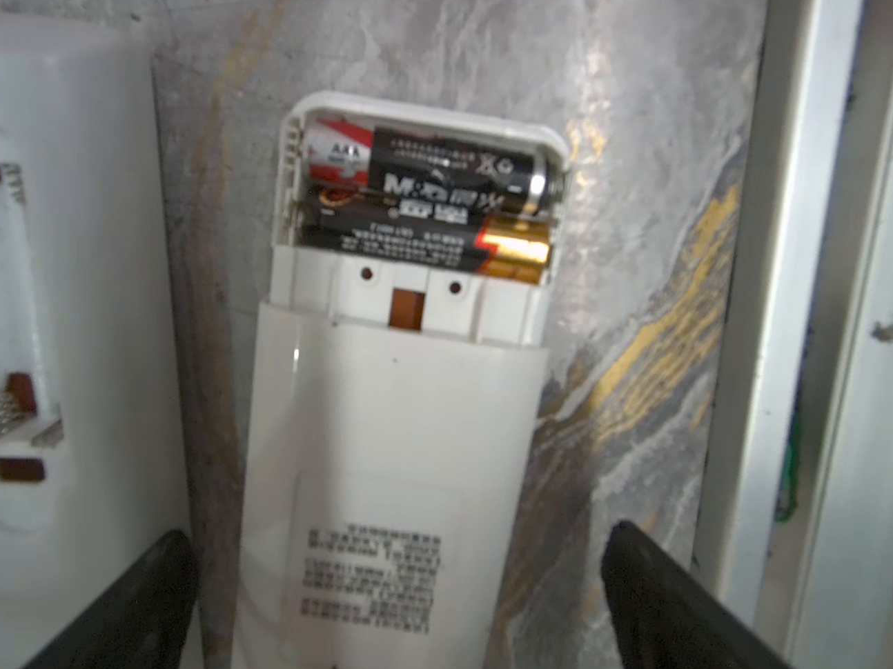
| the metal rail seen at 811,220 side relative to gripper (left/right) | right |
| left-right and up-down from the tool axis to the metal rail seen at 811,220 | right 8.2 cm, up 5.8 cm |
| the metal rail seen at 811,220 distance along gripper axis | 2.5 cm |
